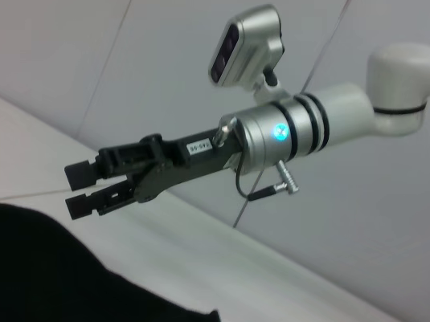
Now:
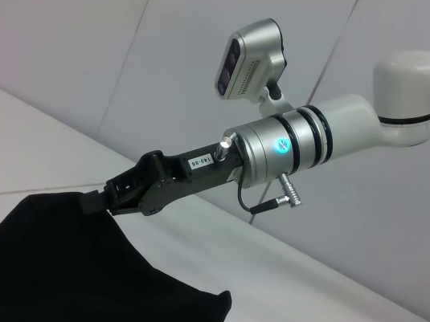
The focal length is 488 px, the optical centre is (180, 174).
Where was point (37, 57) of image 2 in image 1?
[15, 52]
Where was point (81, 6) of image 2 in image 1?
[62, 0]
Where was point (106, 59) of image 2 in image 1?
[87, 55]
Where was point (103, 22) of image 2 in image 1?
[84, 17]
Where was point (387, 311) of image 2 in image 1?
[371, 316]
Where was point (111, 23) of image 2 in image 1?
[93, 19]
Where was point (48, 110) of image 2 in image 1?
[27, 107]
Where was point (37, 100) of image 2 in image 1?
[15, 97]
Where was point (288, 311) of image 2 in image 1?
[273, 321]
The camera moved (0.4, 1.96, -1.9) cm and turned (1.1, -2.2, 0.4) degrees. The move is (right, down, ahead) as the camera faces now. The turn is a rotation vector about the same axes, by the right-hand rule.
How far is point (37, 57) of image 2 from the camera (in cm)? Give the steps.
In image 1: (15, 52)
Lens distortion: small
Corrected for the turn = (15, 52) rotated by (-1.1, 2.2, -0.4) degrees = (36, 64)
Shift in y = 64 - 57 = 7 px, too small to triangulate
Estimated depth ≈ 104.2 cm
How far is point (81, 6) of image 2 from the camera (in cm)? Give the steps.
In image 1: (62, 0)
Lens distortion: small
Corrected for the turn = (62, 0) rotated by (-1.1, 2.2, -0.4) degrees = (81, 13)
Shift in y = 13 - 6 = 7 px, too small to triangulate
Estimated depth ≈ 99.3 cm
